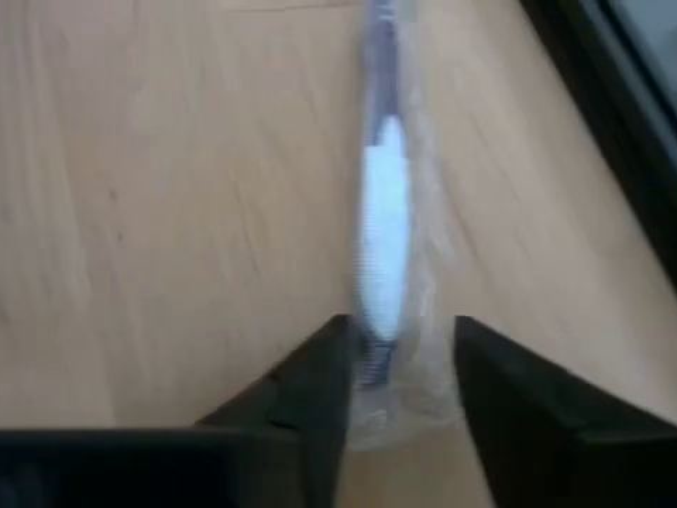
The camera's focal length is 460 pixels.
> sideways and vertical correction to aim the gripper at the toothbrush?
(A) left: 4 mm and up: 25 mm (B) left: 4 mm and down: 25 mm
A
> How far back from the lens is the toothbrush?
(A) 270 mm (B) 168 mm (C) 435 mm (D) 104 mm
D
